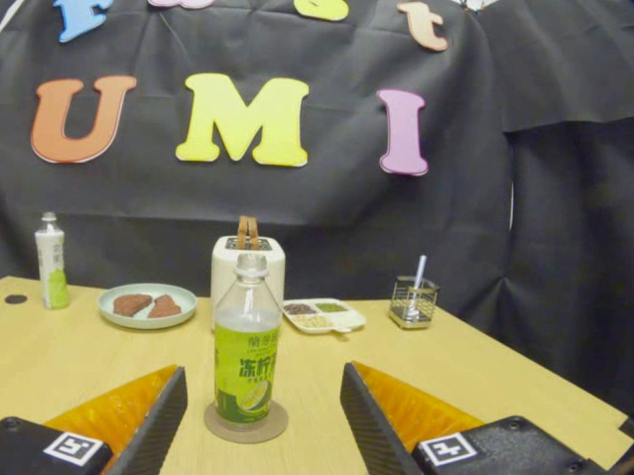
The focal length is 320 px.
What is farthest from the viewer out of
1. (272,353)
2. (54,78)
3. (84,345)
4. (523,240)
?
(523,240)

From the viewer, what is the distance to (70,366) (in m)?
0.283

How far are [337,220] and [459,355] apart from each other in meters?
0.485

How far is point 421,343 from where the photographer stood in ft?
1.770

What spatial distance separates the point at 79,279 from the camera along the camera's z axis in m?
0.618

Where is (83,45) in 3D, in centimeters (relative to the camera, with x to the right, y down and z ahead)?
(-62.8, -65.2, 55.1)

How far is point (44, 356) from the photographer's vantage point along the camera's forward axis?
27.9 centimetres

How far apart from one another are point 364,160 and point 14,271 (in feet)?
3.301

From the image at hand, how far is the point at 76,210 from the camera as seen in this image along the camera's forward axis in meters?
0.604

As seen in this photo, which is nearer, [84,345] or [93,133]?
[84,345]

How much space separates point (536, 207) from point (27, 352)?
4.321ft

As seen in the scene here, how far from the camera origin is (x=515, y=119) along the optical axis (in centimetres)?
89.4

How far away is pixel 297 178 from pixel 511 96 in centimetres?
89.1

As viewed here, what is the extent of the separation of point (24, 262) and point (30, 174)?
0.866 feet

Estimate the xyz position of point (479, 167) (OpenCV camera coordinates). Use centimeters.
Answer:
(55.6, -26.8, 95.0)

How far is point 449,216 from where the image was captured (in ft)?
3.099

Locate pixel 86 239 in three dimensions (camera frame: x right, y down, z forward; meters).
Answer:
(-0.545, 0.003, 0.620)

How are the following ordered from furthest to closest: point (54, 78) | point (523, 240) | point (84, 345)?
1. point (523, 240)
2. point (54, 78)
3. point (84, 345)

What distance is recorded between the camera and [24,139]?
0.515 meters

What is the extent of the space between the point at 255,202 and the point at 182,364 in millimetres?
486

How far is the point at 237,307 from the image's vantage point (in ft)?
0.826

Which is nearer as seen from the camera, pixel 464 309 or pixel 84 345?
pixel 84 345
